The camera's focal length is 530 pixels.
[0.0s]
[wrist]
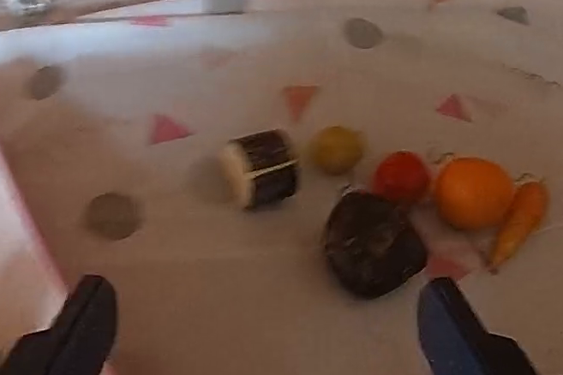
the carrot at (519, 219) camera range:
254mm.
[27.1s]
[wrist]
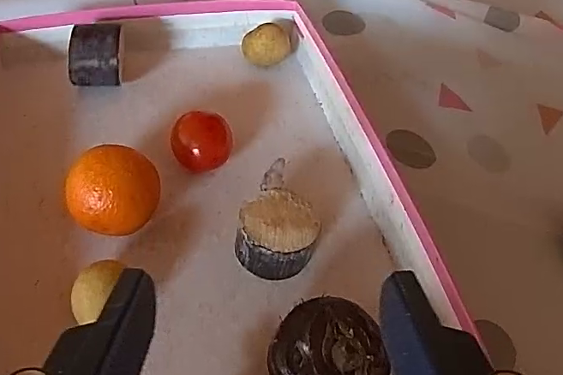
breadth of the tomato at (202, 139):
29mm.
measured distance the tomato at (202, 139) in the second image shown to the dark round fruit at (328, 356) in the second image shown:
113mm.
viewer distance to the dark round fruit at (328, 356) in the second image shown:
173mm.
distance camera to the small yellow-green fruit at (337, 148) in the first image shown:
277mm.
